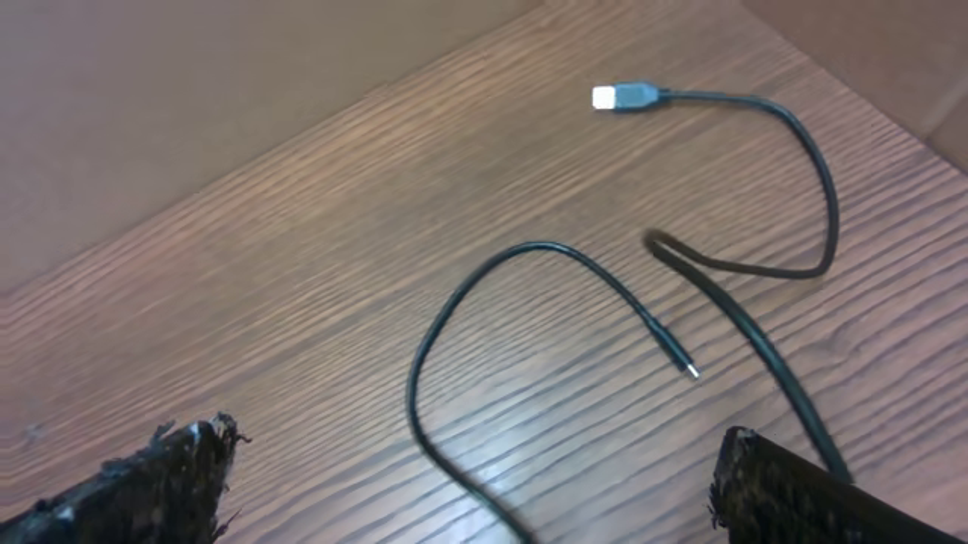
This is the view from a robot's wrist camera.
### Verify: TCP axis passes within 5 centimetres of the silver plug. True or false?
False.

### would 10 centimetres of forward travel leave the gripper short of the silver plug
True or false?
True.

